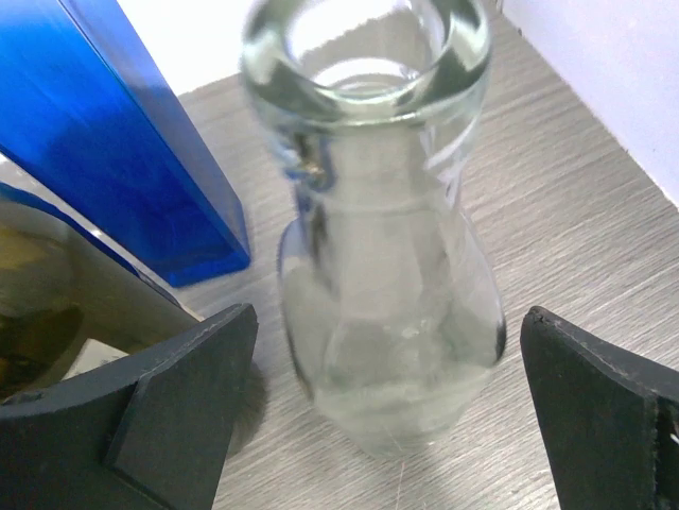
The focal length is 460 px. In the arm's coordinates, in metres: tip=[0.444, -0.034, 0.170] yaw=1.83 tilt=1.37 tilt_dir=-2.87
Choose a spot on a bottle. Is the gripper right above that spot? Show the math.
Bottle: pixel (53, 305)
Spot straight below the gripper: (401, 406)
Gap right in the image ≈ -0.081 m
Gap up in the image ≈ -0.010 m (measured parallel to the ground, though from here the point appears above the landing spot)
Image right, in the arm's axes = (cos(yaw), sin(yaw)) = (cos(1.83), sin(1.83)) = (-0.256, 0.967)
Image up, in the arm's axes = (-sin(yaw), cos(yaw)) = (-0.967, -0.256)
Move = gap right · image right + gap up · image up = -0.081 · (-0.256, 0.967) + (-0.010) · (-0.967, -0.256) = (0.030, -0.076) m
Goal = tip + move = (0.444, -0.034) + (0.030, -0.076) = (0.474, -0.110) m
Distance to move = √(0.030² + (-0.076)²) = 0.082 m
Lined up (within 0.02 m)? 0.082 ≥ 0.02, so no
